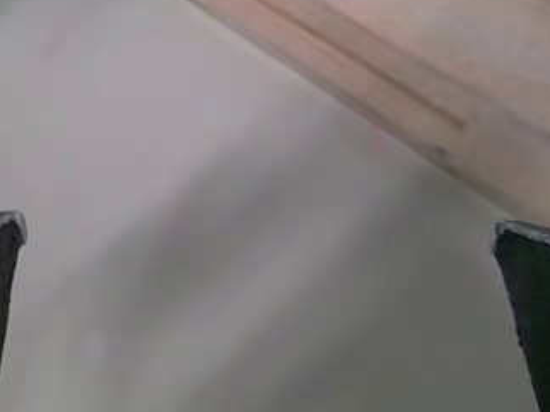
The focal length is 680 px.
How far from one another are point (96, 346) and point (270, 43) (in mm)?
93

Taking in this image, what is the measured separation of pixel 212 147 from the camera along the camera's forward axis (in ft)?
0.572

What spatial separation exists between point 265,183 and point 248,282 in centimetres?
2.6

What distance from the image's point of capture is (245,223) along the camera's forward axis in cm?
16.4

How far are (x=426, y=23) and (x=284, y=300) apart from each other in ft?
0.268

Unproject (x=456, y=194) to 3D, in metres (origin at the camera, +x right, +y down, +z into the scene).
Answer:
(0.040, -0.003, 0.157)

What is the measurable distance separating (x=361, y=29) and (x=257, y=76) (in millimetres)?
30

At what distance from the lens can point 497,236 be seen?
0.347ft

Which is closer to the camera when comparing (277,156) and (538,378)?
(538,378)

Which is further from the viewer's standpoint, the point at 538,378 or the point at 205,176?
the point at 205,176

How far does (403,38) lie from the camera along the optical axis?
0.178 metres

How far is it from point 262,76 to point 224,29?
2.1cm

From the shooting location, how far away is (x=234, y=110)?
0.179 meters

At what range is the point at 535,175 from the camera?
155 millimetres

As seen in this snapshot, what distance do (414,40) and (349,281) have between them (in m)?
0.067

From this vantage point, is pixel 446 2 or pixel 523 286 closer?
pixel 523 286

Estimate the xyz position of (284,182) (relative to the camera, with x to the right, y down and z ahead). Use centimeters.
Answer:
(0.2, -0.6, 16.6)

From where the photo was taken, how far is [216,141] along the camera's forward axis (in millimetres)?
175

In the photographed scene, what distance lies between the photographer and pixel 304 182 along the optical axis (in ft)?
0.542

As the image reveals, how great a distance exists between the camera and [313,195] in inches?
6.41

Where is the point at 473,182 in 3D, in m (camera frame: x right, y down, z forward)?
(0.044, -0.005, 0.157)
